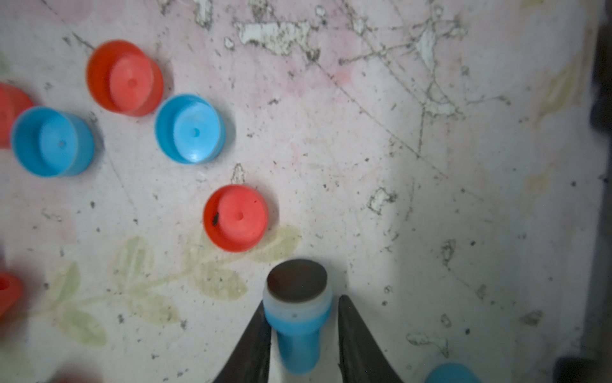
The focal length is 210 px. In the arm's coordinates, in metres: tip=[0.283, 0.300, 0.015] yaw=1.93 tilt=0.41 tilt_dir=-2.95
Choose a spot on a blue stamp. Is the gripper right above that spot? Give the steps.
Blue stamp: pixel (298, 318)
Going straight down, the gripper lands at: (304, 309)
Offset right in the picture ~ -0.004 m
Offset up in the picture ~ 0.010 m (measured parallel to the ground, though from here the point appears below the landing spot)
Picture right, in the arm's axes = (cos(yaw), sin(yaw)) = (cos(1.93), sin(1.93)) = (-0.352, 0.936)
Picture up, in the arm's axes = (-sin(yaw), cos(yaw)) = (-0.936, -0.352)
Move = offset right * picture right + offset up * picture up = -0.004 * (-0.352, 0.936) + 0.010 * (-0.936, -0.352) = (-0.008, -0.007) m
Goal = tip + move = (0.283, 0.300) + (-0.008, -0.007) = (0.275, 0.293) m
Distance to move = sqrt((-0.008)**2 + (-0.007)**2) = 0.011 m
Lined up (within 0.02 m)? 0.011 < 0.02, so yes
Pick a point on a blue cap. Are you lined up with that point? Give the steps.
Blue cap: pixel (191, 128)
Going straight down, the gripper lands at: (304, 309)
Offset right in the picture ~ -0.049 m
Offset up in the picture ~ 0.073 m
Picture right, in the arm's axes = (cos(yaw), sin(yaw)) = (cos(1.93), sin(1.93)) = (-0.352, 0.936)
Picture up, in the arm's axes = (-sin(yaw), cos(yaw)) = (-0.936, -0.352)
Move = offset right * picture right + offset up * picture up = -0.049 * (-0.352, 0.936) + 0.073 * (-0.936, -0.352) = (-0.051, -0.072) m
Goal = tip + move = (0.283, 0.300) + (-0.051, -0.072) = (0.232, 0.228) m
Distance to move = sqrt((-0.051)**2 + (-0.072)**2) = 0.088 m
Lined up (within 0.02 m)? 0.088 >= 0.02, so no
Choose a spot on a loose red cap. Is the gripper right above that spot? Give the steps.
Loose red cap: pixel (236, 217)
Going straight down, the gripper lands at: (304, 309)
Offset right in the picture ~ -0.031 m
Offset up in the picture ~ 0.038 m
Picture right, in the arm's axes = (cos(yaw), sin(yaw)) = (cos(1.93), sin(1.93)) = (-0.352, 0.936)
Picture up, in the arm's axes = (-sin(yaw), cos(yaw)) = (-0.936, -0.352)
Move = offset right * picture right + offset up * picture up = -0.031 * (-0.352, 0.936) + 0.038 * (-0.936, -0.352) = (-0.025, -0.042) m
Goal = tip + move = (0.283, 0.300) + (-0.025, -0.042) = (0.258, 0.258) m
Distance to move = sqrt((-0.025)**2 + (-0.042)**2) = 0.049 m
Lined up (within 0.02 m)? 0.049 >= 0.02, so no
